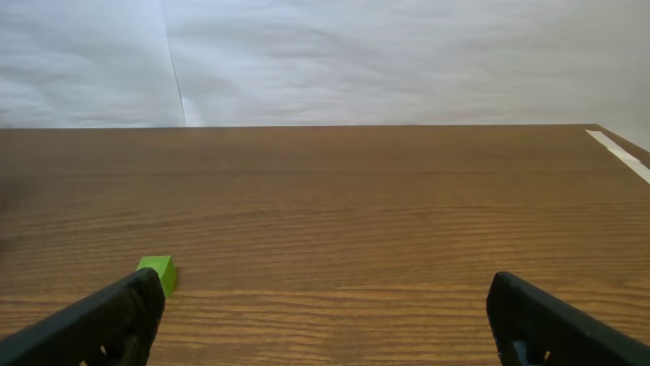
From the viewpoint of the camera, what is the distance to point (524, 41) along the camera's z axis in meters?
0.56

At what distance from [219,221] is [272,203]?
6.8 centimetres

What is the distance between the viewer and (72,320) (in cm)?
6.9

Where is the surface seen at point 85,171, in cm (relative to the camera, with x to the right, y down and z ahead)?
(-35.1, -2.2, 48.8)

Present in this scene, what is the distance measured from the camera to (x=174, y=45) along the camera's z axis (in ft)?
1.78

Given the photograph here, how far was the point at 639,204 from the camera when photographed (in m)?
0.43

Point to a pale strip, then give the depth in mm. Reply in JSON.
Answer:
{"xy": [620, 156], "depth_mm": 540}

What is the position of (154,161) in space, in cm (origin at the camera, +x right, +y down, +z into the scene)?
(-26.1, -3.9, 51.3)

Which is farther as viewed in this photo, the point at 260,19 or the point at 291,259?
the point at 260,19

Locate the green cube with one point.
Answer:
(161, 271)

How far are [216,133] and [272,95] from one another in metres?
0.12

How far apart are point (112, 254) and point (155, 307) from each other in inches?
12.09

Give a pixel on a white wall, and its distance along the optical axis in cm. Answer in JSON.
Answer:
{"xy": [386, 61], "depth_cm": 56.8}

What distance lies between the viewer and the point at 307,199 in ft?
1.41

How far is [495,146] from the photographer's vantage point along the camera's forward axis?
0.56 metres

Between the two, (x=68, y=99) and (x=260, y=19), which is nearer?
(x=260, y=19)

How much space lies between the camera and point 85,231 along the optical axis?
37.7cm

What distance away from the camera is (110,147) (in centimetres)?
55.1

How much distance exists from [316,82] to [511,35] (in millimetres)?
334

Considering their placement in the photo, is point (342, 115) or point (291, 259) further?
point (342, 115)
